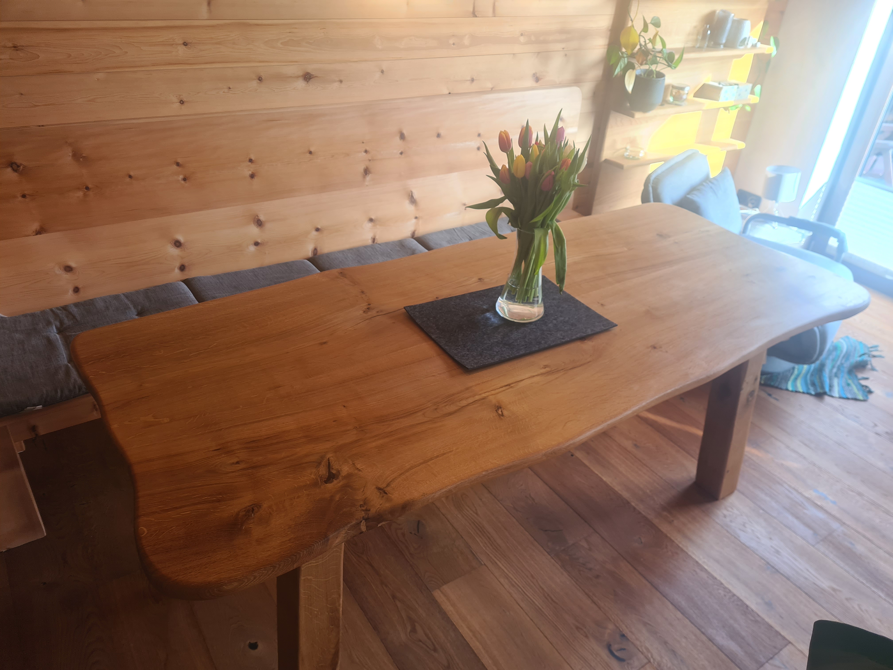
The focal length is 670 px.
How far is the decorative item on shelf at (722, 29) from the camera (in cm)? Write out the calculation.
Edge pixels: (726, 10), (713, 47)
Actual size ≈ 18.5 cm
Size in pixels = sqrt((726 - 713)^2 + (47 - 10)^2) = 39 px
Distance from the camera = focal length * actual size / size in pixels = 670 * 18.5 / 39 = 317.8 cm
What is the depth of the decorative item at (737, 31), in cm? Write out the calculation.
Edge pixels: (744, 19), (734, 48)
Actual size ≈ 14.9 cm
Size in pixels = sqrt((744 - 734)^2 + (48 - 19)^2) = 31 px
Distance from the camera = focal length * actual size / size in pixels = 670 * 14.9 / 31 = 322.0 cm
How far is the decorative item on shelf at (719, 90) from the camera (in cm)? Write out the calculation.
Edge pixels: (695, 91), (750, 91)
Actual size ≈ 27.9 cm
Size in pixels = 750 - 695 = 55 px
Distance from the camera = focal length * actual size / size in pixels = 670 * 27.9 / 55 = 339.9 cm
